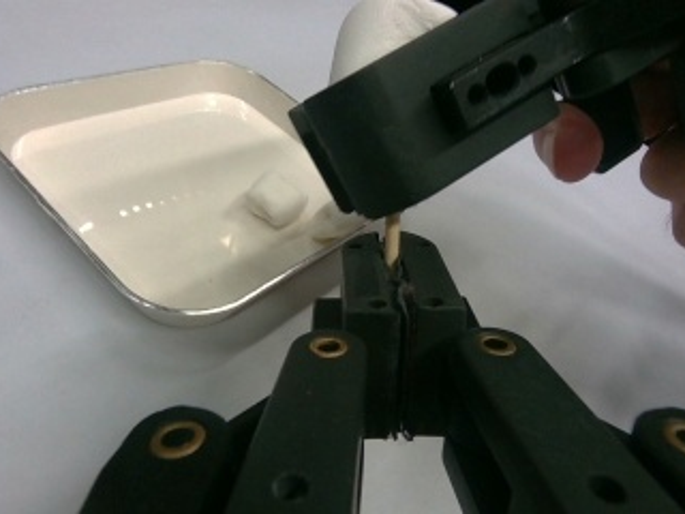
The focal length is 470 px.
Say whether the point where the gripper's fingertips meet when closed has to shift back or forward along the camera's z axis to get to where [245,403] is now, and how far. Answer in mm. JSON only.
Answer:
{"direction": "forward", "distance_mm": 47}

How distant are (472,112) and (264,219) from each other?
0.157 m

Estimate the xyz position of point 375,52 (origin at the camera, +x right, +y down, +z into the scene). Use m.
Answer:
(0.009, -0.056, 0.126)

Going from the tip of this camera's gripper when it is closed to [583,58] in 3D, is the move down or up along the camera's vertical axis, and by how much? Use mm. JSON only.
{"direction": "up", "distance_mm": 41}

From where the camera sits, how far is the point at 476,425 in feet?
0.217

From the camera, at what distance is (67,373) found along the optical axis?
0.493ft

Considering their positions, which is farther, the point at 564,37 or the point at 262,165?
the point at 262,165

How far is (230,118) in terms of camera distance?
0.898 feet

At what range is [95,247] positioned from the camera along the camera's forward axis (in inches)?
7.29

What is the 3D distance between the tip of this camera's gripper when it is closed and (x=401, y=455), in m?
0.082

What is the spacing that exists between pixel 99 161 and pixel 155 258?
0.066 metres

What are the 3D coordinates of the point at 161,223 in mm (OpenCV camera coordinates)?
(-79, -15, 203)

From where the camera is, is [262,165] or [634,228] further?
[634,228]

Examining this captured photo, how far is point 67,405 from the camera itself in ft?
0.472

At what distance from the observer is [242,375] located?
0.168 meters

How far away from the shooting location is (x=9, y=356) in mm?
149

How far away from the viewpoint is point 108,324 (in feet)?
0.544

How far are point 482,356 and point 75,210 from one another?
0.609 feet

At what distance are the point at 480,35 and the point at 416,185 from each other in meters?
0.027

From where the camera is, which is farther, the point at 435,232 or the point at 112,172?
the point at 435,232

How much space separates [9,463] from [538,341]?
211 mm

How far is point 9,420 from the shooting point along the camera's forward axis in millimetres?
136

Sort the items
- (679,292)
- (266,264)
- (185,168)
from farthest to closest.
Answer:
(679,292), (185,168), (266,264)

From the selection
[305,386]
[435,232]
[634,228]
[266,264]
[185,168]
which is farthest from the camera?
[634,228]

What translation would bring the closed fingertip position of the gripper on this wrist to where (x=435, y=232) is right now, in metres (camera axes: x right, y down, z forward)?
(0.043, -0.021, 0.145)

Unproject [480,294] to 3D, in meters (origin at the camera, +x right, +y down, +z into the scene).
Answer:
(0.070, 0.019, 0.235)

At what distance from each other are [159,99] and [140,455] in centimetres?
24.9
